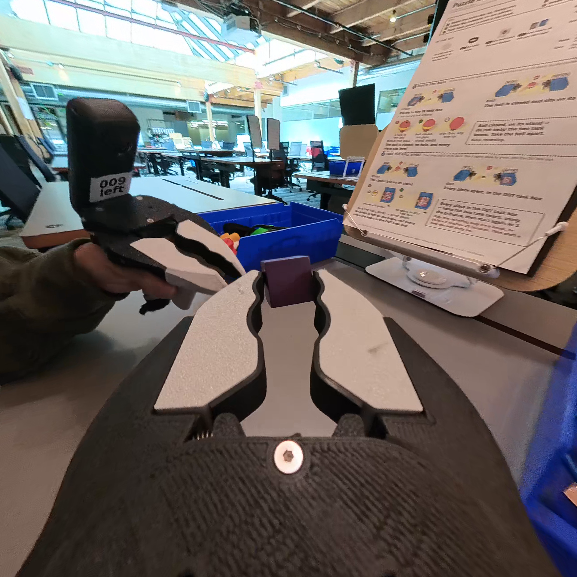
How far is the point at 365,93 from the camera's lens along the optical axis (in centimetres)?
162.0

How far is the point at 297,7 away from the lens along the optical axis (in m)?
4.301

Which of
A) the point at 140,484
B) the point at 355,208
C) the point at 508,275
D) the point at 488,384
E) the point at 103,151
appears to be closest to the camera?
the point at 140,484

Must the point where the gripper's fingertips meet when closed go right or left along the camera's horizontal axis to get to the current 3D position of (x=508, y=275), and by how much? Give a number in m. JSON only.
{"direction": "right", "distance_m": 0.292}

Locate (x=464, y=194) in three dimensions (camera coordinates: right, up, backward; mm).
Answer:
(263, 141, -363)

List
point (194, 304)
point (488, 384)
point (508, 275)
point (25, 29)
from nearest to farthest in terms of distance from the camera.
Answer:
point (488, 384), point (508, 275), point (194, 304), point (25, 29)

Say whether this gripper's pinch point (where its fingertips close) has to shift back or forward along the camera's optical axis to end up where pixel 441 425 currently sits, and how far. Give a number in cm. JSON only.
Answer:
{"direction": "back", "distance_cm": 8.5}

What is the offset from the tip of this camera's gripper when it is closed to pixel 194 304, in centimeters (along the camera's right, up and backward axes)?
(-16.5, -3.6, -28.0)

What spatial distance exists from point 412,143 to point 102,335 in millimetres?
586

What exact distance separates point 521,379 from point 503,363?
1.03 inches

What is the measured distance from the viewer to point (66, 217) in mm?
739

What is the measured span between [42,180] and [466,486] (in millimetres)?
4249

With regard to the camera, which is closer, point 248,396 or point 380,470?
point 380,470

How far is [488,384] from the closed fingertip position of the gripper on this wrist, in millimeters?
304

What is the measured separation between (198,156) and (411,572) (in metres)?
4.931

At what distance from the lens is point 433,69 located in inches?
16.81

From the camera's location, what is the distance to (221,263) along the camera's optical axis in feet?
0.742

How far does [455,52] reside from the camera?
40.9 cm

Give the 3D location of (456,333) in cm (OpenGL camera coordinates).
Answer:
(25.6, -6.8, -36.9)

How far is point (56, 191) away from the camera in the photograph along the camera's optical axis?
1122mm

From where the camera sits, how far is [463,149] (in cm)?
37.3

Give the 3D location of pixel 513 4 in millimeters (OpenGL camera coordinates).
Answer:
(346, 438, -373)

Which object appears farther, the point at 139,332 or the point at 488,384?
the point at 139,332

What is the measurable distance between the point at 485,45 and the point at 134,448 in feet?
2.080

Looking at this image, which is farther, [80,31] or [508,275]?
[80,31]

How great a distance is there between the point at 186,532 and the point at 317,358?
4.8cm

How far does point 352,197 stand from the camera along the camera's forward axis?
489 millimetres
